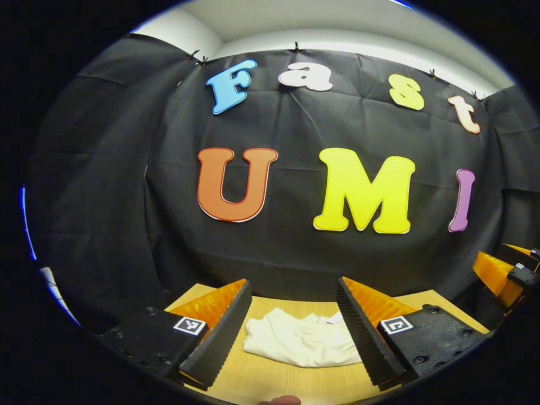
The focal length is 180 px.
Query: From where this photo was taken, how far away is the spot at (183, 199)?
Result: 60.2 cm.
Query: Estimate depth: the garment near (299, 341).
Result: 36.7 cm.
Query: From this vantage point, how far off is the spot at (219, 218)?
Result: 58.4 cm.
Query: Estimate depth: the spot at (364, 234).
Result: 51.9 cm.
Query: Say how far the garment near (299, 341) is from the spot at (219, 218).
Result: 50.9 cm.
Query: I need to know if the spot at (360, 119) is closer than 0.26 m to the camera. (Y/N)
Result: N.
